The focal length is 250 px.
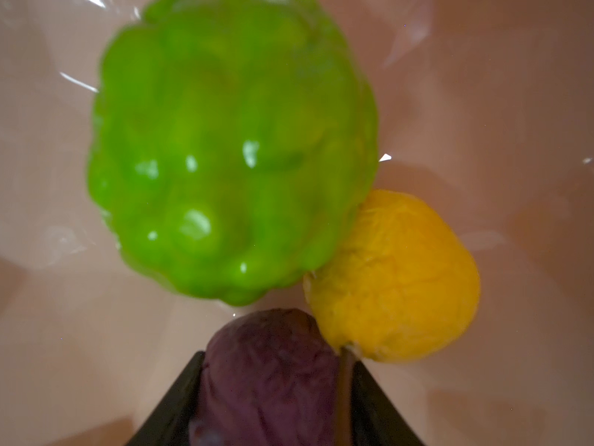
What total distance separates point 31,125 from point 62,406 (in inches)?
3.80

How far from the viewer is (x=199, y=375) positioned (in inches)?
2.94

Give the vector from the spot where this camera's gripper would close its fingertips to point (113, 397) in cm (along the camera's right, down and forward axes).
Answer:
(-6.6, 1.7, 0.3)

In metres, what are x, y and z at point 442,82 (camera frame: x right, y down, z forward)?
(0.042, -0.038, 0.076)

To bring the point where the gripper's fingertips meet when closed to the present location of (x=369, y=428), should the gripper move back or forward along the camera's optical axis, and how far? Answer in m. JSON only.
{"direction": "back", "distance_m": 0.026}

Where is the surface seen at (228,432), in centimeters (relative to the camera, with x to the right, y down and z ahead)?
(-1.7, 4.7, 5.9)

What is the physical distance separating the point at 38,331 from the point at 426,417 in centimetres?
15.5

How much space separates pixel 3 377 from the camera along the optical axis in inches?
3.13

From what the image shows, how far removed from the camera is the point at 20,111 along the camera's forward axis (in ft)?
0.24

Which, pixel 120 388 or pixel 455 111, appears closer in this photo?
pixel 455 111

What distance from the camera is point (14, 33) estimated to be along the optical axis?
65mm

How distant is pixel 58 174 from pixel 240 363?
0.09m

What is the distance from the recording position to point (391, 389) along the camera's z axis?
114 mm

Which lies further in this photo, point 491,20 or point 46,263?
point 46,263

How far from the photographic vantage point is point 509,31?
6.5 cm

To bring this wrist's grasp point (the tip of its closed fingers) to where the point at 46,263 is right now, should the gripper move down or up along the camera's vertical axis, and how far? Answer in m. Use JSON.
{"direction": "up", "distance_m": 0.036}

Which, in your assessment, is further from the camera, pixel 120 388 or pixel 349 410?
pixel 120 388

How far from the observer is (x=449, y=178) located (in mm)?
85

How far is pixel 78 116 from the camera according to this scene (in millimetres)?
82

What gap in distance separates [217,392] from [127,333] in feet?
0.21

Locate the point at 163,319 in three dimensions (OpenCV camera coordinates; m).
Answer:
(-0.061, 0.041, 0.109)

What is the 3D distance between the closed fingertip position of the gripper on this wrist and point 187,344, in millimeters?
45

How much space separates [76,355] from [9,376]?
19mm

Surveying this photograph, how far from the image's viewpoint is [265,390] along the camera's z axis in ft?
0.22
